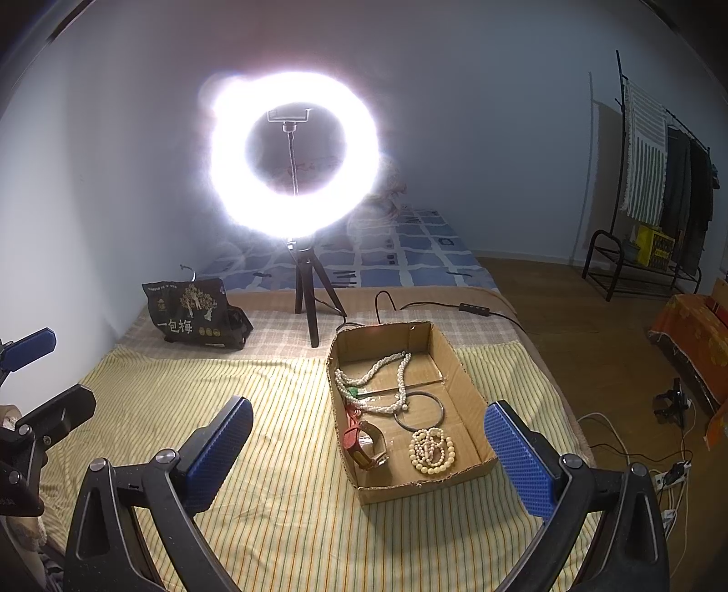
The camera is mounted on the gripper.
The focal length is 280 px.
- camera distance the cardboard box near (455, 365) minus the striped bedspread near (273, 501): 11.4 centimeters
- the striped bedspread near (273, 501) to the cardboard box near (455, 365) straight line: 29.9 centimeters
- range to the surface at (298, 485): 28.2 centimeters
